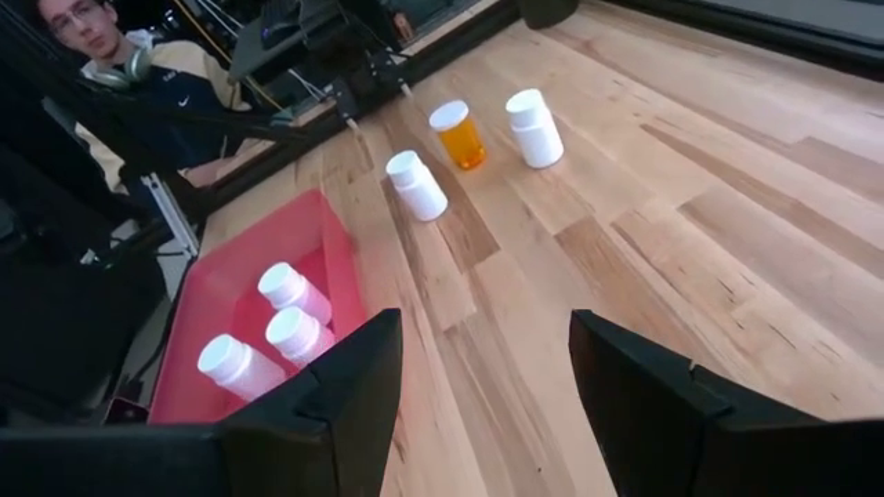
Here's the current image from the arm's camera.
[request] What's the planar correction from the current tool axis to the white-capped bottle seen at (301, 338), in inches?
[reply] Aligning the claw with the white-capped bottle seen at (301, 338) in the tool frame takes 5.0 in left and 5.5 in down.
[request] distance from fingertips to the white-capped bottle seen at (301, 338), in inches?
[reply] The gap from the gripper tips to the white-capped bottle seen at (301, 338) is around 11.3 in.
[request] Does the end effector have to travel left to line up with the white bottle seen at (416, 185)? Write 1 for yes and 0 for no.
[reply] 1
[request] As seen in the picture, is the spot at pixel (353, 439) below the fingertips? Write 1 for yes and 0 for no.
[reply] 1.
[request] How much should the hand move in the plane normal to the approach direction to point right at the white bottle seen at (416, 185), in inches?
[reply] The sideways and vertical offset from the gripper's axis to the white bottle seen at (416, 185) is 1.7 in left and 1.8 in down.
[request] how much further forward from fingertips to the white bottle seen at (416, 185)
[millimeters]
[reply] Along the tool axis, the white bottle seen at (416, 185) sits beyond the tool tip by 355 mm.
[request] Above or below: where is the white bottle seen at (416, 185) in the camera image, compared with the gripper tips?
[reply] The white bottle seen at (416, 185) appears above the gripper tips in the camera image.
